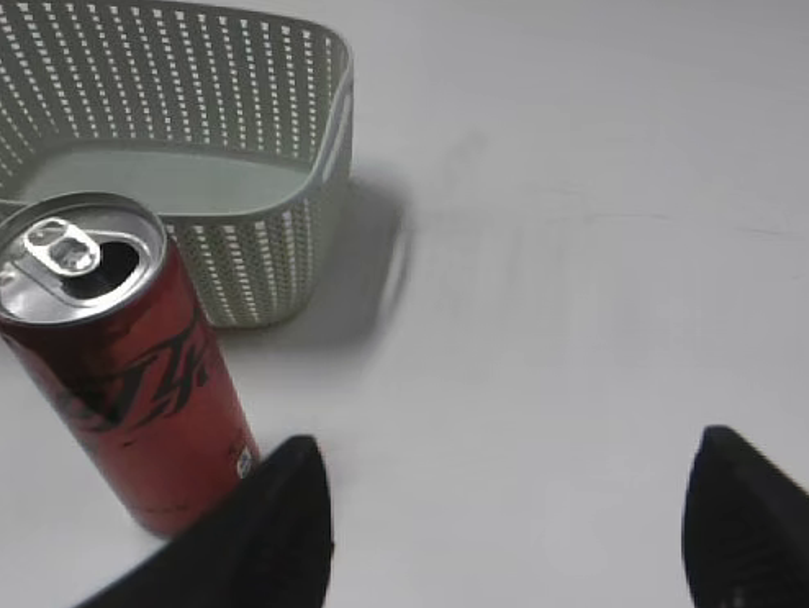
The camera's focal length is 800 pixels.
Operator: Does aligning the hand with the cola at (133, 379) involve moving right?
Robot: nope
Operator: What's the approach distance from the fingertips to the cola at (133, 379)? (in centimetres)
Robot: Estimated 12.4 centimetres.
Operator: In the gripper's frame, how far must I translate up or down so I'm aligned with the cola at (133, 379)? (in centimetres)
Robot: Move 4.3 centimetres down.
